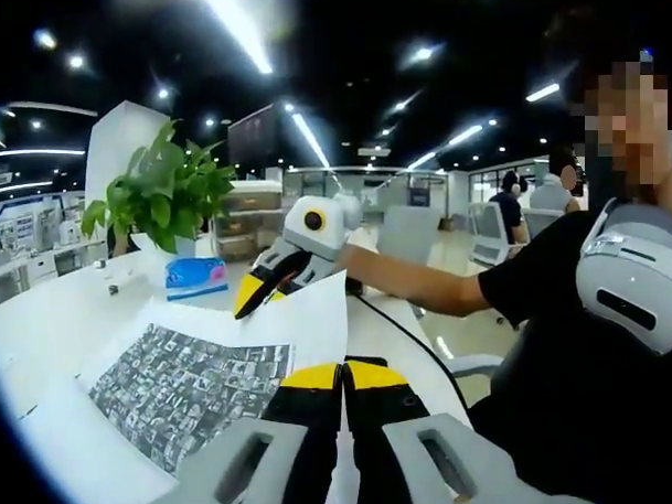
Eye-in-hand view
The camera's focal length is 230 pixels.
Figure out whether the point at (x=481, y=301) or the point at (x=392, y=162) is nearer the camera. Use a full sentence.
Of the point at (x=392, y=162) and the point at (x=481, y=301), the shallower in depth is the point at (x=481, y=301).
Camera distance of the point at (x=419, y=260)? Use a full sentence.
The point at (x=419, y=260) appears at a camera distance of 1127 millimetres.
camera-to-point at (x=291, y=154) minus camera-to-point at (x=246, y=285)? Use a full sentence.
Seen from the camera, the point at (x=291, y=154) lies further off than the point at (x=246, y=285) by about 5070 millimetres.
